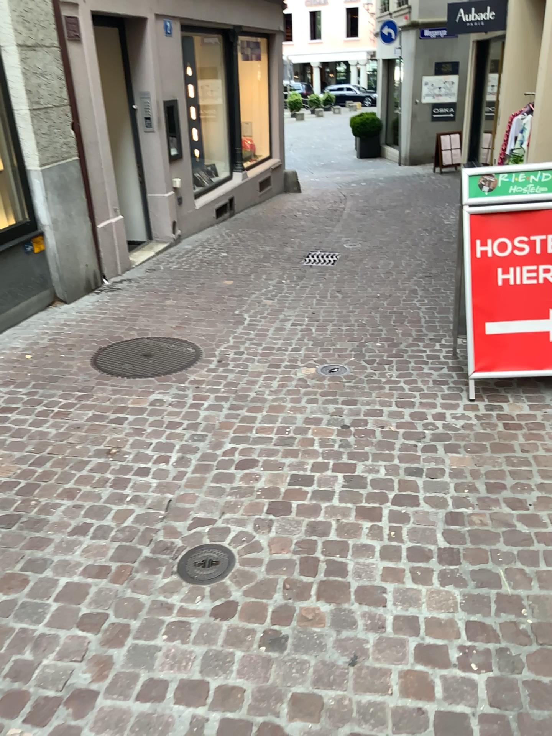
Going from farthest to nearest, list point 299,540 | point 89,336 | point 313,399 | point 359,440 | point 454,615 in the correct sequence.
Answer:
point 89,336 → point 313,399 → point 359,440 → point 299,540 → point 454,615

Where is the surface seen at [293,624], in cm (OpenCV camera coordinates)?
(6, 83, 191)

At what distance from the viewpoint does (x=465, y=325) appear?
135 inches

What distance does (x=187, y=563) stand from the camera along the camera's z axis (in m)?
2.22

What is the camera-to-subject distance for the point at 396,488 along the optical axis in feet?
8.40

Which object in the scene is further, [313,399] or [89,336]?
[89,336]

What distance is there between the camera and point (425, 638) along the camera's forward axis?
1.82 metres

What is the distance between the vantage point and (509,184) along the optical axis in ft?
10.5

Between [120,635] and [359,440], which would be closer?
[120,635]

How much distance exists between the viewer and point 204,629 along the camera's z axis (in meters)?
1.92

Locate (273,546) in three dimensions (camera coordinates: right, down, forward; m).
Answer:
(-0.01, 0.69, 2.28)

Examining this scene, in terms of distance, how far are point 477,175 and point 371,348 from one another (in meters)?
1.29

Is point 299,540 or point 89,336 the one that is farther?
point 89,336

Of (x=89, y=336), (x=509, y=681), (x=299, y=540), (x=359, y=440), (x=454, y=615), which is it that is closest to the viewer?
(x=509, y=681)

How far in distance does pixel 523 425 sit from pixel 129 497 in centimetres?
189

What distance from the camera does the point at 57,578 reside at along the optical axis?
2.16 m

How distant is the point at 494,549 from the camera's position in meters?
2.14

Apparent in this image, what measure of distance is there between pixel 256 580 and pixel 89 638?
56 centimetres

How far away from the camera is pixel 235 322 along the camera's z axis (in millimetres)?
4824

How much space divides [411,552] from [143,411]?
5.77ft

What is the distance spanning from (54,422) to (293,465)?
135 centimetres

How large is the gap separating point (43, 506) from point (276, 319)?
8.79 ft

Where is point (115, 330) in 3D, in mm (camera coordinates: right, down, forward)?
(-1215, -223, 4645)
